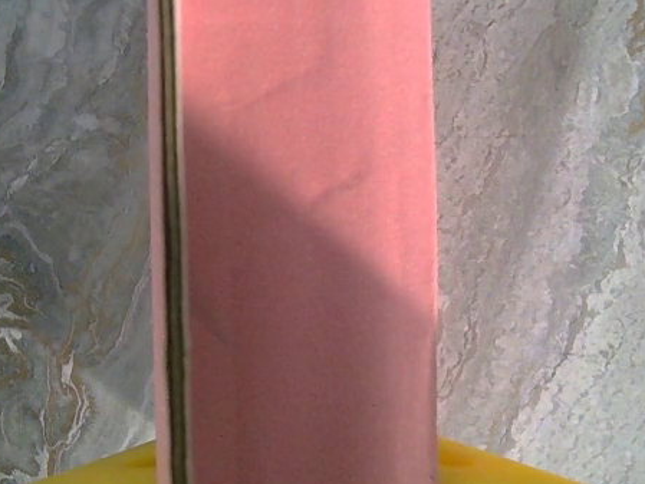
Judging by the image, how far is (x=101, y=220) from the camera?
0.188 metres

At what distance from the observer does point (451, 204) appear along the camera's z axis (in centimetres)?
19.2

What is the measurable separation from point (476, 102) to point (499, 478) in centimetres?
14.6

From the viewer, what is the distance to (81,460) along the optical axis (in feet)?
0.605

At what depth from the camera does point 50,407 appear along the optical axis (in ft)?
0.606

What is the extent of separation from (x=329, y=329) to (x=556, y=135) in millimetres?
161

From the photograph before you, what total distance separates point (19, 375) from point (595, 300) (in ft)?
0.642

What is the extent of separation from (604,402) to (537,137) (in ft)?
0.298

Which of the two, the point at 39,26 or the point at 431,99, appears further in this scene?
the point at 39,26

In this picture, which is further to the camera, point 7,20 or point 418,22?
point 7,20

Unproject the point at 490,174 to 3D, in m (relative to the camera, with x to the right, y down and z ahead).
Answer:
(0.056, -0.022, 0.192)

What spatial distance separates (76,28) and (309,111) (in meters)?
0.167

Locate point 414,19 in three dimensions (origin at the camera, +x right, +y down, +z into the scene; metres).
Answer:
(0.010, -0.024, 0.062)

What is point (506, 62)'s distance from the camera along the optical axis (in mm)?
194

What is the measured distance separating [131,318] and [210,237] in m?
0.143

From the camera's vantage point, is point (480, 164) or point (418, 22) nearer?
point (418, 22)

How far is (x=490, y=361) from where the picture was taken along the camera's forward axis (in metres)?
0.190

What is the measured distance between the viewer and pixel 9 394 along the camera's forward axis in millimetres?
185

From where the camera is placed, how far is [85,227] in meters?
0.188

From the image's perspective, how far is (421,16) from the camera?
0.202 feet

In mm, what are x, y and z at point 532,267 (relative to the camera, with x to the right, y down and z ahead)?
(69, 9, 191)
